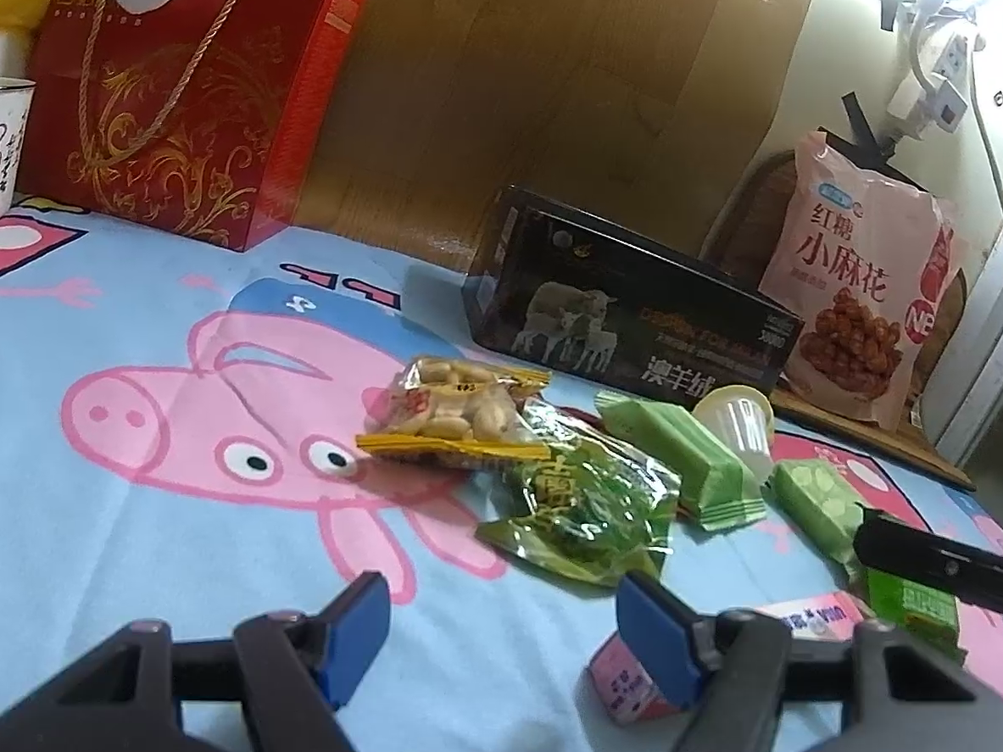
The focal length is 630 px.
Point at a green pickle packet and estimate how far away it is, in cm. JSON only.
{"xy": [594, 511], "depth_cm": 22.1}
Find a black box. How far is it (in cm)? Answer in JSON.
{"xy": [566, 289], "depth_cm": 34.5}
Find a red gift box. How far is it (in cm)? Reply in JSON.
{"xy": [190, 128], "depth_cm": 31.7}
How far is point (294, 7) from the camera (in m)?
0.289
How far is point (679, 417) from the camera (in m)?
0.303
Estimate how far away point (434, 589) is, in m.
0.180
